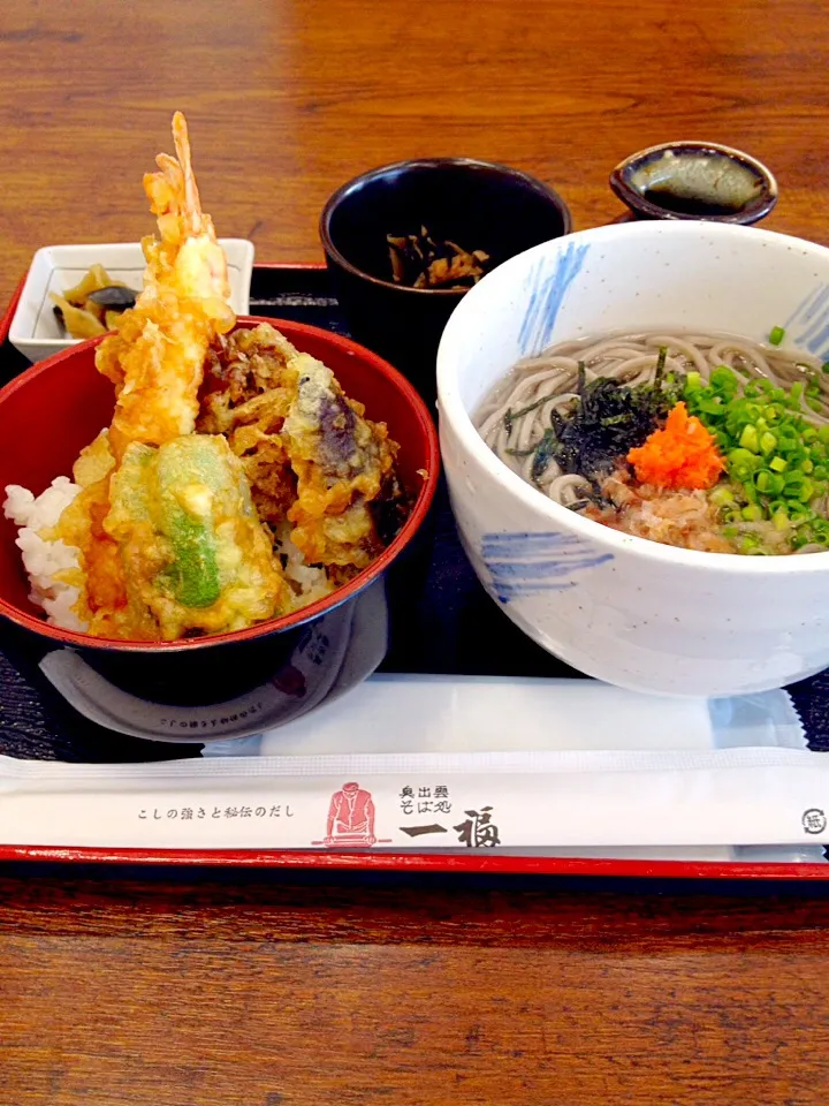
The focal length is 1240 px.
the white rectangular dish seen at x=120, y=266 span (centimeters) = 8.8
greater camera distance (the hijiki seaweed side dish seen at x=433, y=262, the shredded nori seaweed seen at x=601, y=425) = hijiki seaweed side dish
the white rectangular dish seen at x=120, y=266 depth from viewpoint (centimeters) = 46.1
